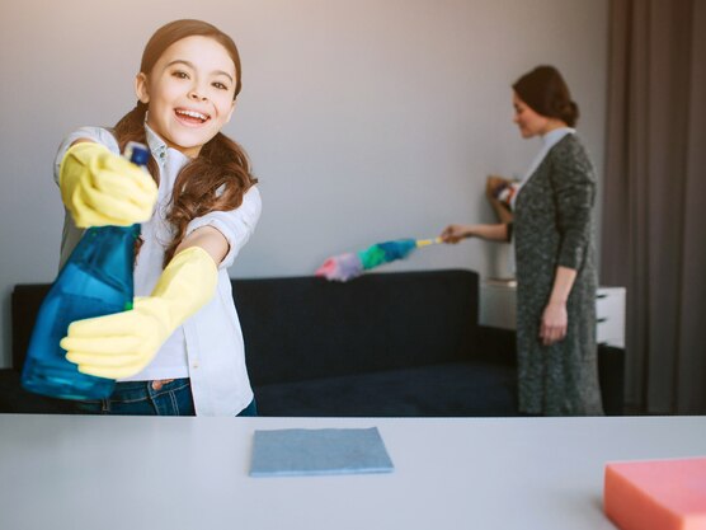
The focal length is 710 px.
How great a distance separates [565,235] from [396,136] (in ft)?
3.40

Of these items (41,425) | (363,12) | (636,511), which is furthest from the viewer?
(363,12)

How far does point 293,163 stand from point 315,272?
0.43 metres

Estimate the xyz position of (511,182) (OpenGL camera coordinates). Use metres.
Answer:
(0.76, 0.40, -3.38)

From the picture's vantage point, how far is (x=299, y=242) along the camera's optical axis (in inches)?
108

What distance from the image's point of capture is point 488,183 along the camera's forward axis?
3.35m

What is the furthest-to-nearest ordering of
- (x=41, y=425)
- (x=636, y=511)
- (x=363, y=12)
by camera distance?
(x=363, y=12) > (x=41, y=425) > (x=636, y=511)

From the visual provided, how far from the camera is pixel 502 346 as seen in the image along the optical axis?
3.00 metres

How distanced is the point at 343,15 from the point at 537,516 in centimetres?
241

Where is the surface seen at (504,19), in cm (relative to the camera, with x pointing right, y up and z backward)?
(72, 116, -334)

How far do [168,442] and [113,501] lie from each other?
18cm

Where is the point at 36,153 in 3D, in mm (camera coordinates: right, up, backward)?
(-966, 341, -2158)

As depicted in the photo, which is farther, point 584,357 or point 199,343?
point 584,357

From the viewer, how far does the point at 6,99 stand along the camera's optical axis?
210 centimetres

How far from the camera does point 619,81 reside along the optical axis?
367 cm

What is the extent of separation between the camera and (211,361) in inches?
45.4

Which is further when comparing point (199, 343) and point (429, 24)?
point (429, 24)

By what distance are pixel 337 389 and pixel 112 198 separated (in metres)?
1.68

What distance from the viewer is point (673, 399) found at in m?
3.41

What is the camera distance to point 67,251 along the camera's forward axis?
1.10 meters

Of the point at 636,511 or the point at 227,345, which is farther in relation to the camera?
the point at 227,345

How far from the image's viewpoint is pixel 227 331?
1.18 m

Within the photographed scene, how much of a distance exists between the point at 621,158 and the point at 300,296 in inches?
82.6
